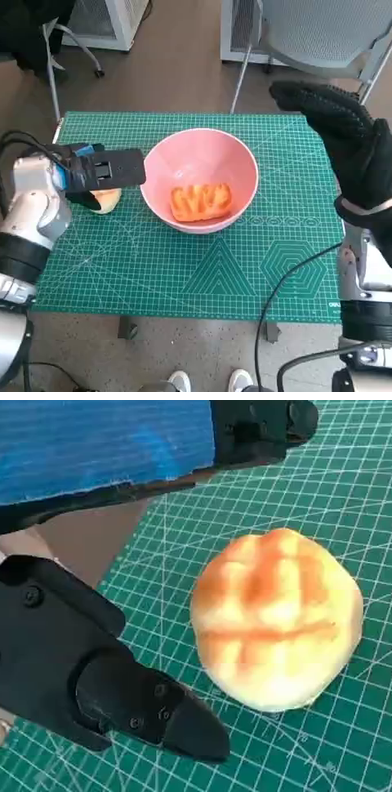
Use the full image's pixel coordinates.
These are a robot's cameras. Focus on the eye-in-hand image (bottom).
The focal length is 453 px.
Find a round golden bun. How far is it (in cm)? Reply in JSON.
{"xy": [275, 617], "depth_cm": 18.0}
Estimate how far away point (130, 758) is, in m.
0.219
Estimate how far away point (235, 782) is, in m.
0.193
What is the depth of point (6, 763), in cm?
24.5
